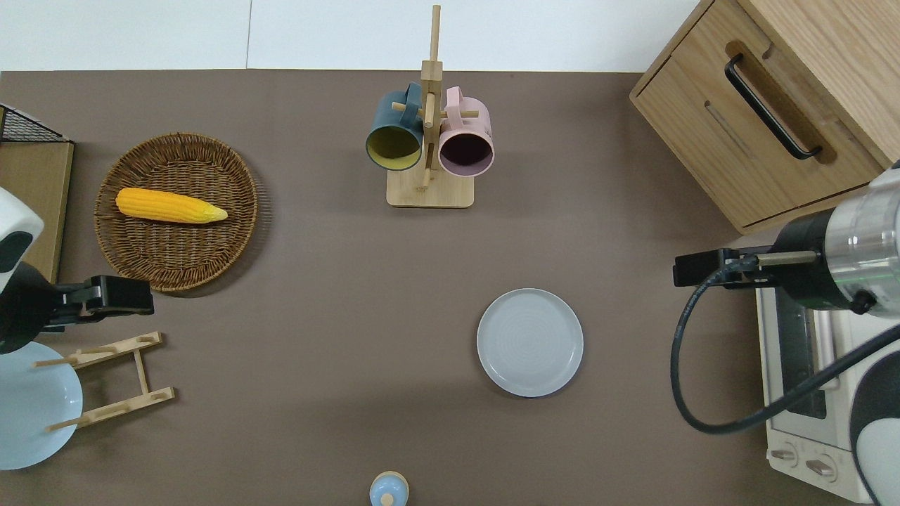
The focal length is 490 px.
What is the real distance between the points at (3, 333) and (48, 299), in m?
0.038
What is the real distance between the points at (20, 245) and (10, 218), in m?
0.019
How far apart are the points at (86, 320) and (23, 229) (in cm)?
13.1
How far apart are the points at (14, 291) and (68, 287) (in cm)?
5.0
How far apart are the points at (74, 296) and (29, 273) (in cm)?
3.7
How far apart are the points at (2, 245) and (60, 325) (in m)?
0.120
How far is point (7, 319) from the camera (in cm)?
34.2
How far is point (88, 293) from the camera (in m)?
0.396
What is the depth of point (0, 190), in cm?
32.1
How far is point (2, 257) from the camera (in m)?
0.314
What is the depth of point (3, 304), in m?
0.336
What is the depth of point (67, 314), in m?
0.403
